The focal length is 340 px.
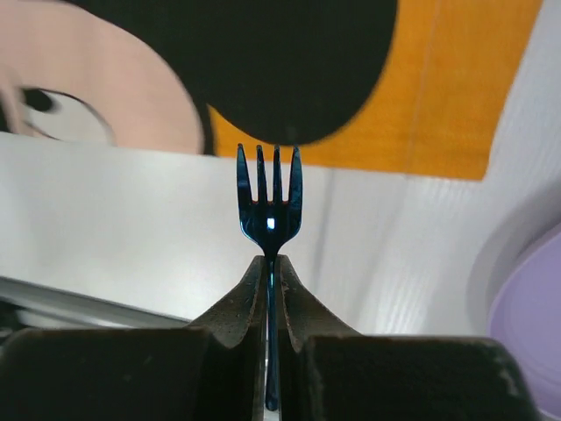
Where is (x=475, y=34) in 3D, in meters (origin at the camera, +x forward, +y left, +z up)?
(0.174, -0.100, 0.092)

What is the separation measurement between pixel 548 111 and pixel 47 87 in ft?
1.050

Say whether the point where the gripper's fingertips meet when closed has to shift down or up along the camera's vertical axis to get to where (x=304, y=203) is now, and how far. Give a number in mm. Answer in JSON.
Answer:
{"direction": "up", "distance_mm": 27}

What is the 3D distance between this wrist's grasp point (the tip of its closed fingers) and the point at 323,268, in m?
0.125

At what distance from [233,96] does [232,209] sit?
8.3 cm

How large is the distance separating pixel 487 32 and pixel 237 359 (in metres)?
0.203

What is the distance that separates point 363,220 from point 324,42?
0.381ft

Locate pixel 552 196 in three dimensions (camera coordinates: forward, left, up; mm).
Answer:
(203, -163, 10)

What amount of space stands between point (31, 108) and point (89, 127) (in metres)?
0.049

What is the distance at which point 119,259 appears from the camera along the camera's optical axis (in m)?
0.313

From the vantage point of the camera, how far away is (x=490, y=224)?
0.219 metres

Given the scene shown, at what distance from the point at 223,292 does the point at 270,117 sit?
0.531 ft

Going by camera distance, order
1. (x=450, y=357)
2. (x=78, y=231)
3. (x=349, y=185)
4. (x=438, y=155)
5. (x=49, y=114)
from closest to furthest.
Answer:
(x=450, y=357), (x=438, y=155), (x=349, y=185), (x=49, y=114), (x=78, y=231)

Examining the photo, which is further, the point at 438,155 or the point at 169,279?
the point at 169,279

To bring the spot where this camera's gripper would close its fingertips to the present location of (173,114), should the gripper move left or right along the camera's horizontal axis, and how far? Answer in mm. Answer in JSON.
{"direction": "left", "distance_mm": 68}

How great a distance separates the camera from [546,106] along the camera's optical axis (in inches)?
7.19

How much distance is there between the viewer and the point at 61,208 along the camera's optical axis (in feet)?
0.982

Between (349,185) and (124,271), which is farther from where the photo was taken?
(124,271)

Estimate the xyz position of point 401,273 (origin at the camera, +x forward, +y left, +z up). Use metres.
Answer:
(0.252, -0.089, -0.044)

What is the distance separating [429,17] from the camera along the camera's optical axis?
17.5 cm

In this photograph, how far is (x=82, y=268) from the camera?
0.332 metres

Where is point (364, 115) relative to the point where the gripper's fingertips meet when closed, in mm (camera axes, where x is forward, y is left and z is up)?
(56, -54, 79)

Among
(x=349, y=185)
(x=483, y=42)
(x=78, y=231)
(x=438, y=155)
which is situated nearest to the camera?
(x=483, y=42)

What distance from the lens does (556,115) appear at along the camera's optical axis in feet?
0.602

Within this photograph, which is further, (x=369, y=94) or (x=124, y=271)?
(x=124, y=271)

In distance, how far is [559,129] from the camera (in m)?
0.186

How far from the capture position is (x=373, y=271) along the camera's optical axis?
0.256 metres
